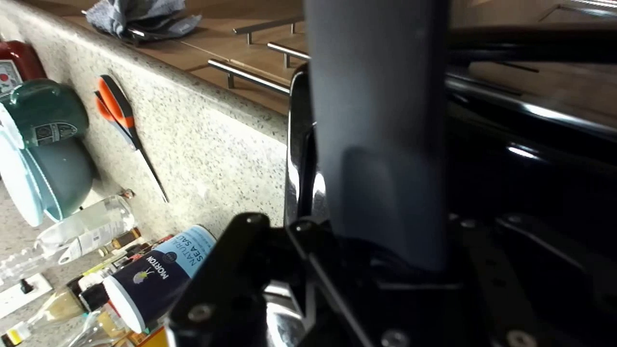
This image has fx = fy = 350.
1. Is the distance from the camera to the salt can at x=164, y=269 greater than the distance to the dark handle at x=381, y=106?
yes
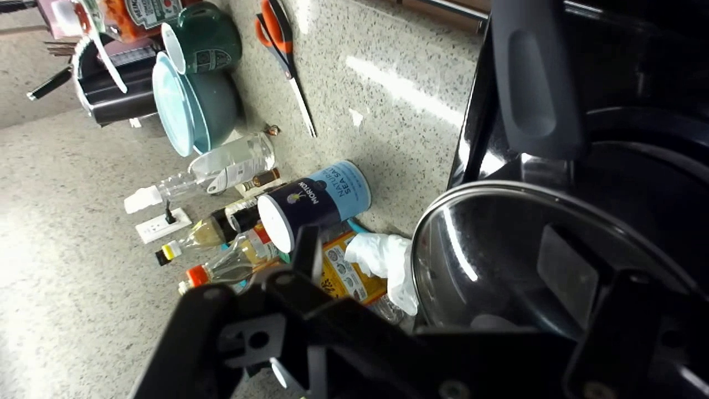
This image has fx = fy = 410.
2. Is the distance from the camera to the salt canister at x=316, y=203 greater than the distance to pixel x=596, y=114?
yes
